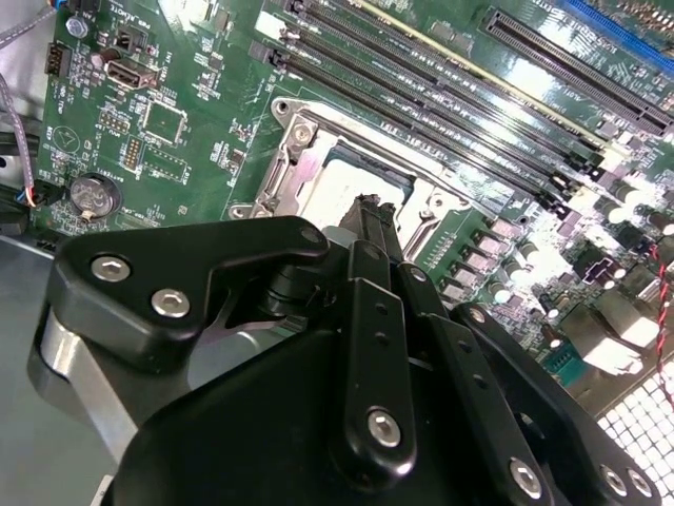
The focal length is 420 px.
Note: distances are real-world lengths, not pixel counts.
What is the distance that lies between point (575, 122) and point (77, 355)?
19.7cm

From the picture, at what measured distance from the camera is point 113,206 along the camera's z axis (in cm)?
20.1

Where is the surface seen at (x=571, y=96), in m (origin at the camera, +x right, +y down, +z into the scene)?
(0.099, -0.065, 0.173)

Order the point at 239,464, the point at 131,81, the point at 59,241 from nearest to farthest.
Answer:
the point at 239,464 → the point at 131,81 → the point at 59,241

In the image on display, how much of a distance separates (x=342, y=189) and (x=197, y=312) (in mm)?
125

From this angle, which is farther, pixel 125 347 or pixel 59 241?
pixel 59 241

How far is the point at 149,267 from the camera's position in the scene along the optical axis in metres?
0.077

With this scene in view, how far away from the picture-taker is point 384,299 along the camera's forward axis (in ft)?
0.316

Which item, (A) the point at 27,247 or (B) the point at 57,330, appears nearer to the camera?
(B) the point at 57,330

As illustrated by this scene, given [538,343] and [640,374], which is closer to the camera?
[640,374]

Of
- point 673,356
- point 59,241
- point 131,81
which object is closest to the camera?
point 131,81

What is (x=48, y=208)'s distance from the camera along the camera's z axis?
0.209 m

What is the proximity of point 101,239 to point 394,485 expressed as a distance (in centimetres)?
6.6

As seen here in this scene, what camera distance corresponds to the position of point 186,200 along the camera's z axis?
0.667 ft

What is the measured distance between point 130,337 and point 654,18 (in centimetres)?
17.4

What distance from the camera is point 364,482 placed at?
0.196 feet

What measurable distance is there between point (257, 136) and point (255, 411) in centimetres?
14.6

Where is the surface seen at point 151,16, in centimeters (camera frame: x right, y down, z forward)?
(-7.4, -9.4, 16.5)

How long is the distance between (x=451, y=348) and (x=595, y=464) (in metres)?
0.034

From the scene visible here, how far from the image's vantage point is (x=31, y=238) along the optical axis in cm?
21.3

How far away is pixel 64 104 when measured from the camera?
0.183m

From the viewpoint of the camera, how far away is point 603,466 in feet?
0.266

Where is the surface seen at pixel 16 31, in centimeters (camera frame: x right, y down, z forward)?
(-10.1, -6.9, 13.1)
